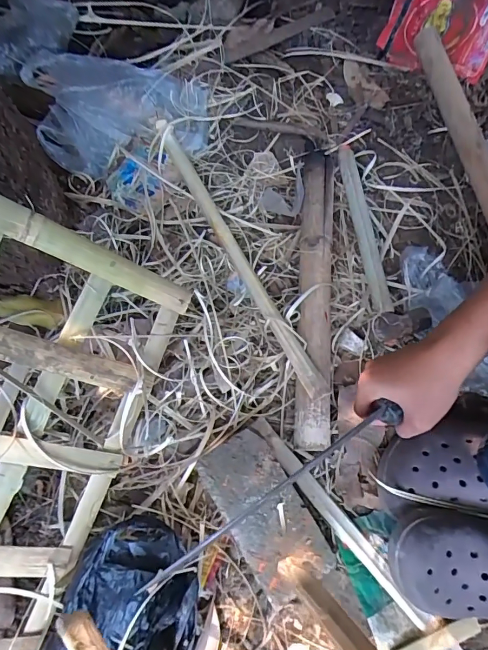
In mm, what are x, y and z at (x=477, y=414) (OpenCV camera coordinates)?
(310, 119, 547)

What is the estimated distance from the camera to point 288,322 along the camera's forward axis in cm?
52.3

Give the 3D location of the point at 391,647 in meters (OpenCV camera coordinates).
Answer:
(0.158, 0.344, 0.440)

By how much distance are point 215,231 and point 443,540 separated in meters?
0.455

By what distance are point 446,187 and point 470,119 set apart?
10.6cm

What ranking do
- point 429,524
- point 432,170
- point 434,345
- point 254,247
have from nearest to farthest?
1. point 434,345
2. point 429,524
3. point 254,247
4. point 432,170

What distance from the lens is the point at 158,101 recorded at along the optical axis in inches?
26.22

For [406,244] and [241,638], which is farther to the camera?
[406,244]

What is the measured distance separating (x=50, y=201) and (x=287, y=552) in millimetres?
507

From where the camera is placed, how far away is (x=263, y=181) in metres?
0.615

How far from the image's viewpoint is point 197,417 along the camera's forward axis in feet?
1.721

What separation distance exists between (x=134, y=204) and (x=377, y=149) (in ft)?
1.278

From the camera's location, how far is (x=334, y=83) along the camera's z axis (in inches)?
27.59

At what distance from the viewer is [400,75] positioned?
70.8 cm

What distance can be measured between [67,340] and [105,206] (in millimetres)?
277

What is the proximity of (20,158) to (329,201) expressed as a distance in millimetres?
390

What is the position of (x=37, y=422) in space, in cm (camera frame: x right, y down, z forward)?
(-20.3, 9.6, 40.5)

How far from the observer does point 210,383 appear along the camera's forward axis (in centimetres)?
52.7

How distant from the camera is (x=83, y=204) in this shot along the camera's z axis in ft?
2.017

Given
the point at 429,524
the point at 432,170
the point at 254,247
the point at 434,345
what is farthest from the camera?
the point at 432,170

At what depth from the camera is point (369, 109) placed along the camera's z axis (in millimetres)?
667

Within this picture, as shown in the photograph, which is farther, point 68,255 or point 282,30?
point 282,30

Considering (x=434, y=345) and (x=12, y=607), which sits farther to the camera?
(x=12, y=607)
